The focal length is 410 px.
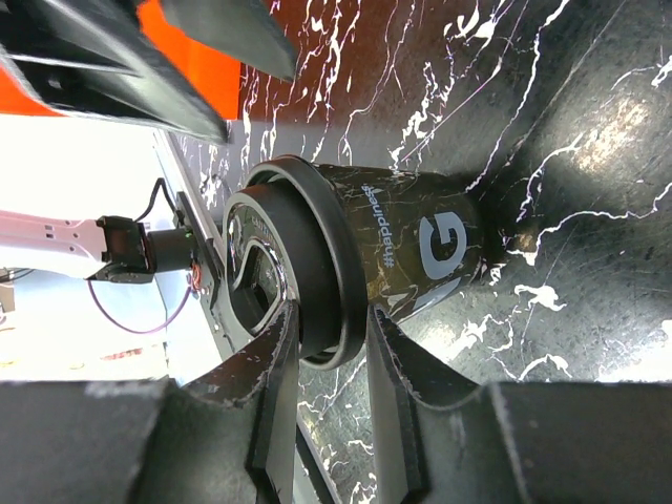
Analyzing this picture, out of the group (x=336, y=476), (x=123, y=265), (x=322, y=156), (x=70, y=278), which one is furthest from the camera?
(x=70, y=278)

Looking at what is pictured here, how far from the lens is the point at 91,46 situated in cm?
14.2

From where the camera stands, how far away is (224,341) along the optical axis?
57.4 cm

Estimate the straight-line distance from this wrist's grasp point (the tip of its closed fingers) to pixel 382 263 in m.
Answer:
0.024

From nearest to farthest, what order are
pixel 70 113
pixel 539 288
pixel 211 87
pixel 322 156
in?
pixel 70 113, pixel 539 288, pixel 322 156, pixel 211 87

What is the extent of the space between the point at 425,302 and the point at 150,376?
1.001m

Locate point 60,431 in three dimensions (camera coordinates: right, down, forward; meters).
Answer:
(-0.022, 0.013, 0.031)

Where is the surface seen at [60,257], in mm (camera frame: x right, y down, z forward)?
(-324, 2, 471)

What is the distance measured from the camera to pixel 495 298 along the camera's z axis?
20.5 centimetres

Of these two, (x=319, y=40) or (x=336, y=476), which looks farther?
(x=336, y=476)

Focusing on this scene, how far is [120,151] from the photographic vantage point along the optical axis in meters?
0.793

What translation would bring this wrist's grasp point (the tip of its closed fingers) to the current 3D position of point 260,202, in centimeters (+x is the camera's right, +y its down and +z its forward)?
(-2.7, -3.9, 0.2)

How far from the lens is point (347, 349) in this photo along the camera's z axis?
0.475 ft

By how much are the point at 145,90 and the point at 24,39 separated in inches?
1.84

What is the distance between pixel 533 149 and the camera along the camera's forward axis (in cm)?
17.9

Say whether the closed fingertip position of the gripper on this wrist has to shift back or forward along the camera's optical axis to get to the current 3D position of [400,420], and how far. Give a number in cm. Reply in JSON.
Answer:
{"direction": "back", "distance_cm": 8.6}

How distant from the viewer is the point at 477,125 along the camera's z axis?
200 millimetres

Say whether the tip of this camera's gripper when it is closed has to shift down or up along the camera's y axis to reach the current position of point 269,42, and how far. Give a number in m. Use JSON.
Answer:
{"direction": "up", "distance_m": 0.104}

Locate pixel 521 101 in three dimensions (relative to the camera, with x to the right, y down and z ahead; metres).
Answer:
(0.080, -0.069, 0.180)

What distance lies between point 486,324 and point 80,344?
0.979 meters

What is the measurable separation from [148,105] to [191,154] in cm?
48.0

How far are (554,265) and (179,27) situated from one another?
7.80 inches

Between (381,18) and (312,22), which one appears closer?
(381,18)

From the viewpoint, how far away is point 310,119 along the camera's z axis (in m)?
0.324

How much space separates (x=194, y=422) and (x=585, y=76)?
182 millimetres

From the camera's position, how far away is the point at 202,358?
704mm

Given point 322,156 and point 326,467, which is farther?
point 326,467
